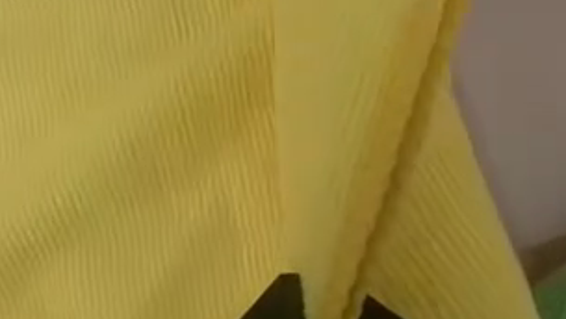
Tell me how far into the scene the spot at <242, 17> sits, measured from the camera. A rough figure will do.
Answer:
15 centimetres.
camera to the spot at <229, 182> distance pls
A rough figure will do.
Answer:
15 centimetres.
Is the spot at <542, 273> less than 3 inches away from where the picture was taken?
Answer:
Nope.
